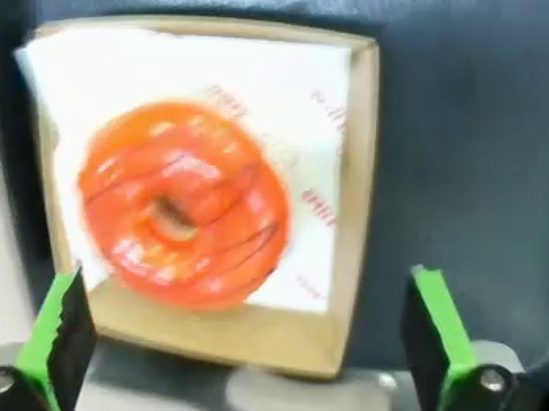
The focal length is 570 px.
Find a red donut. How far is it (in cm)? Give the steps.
Location: (184, 202)
Edge pixels: (119, 117), (247, 297)
Apparent span = sqrt((247 - 119)^2 + (297 - 117)^2) = 221 px
True span ≈ 9.0 cm
Depth = focal length * true span / apparent span = 570 * 9.0 / 221 = 23.2 cm
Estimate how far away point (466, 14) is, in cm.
20.8
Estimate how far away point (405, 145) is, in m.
0.229
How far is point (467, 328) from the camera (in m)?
0.246
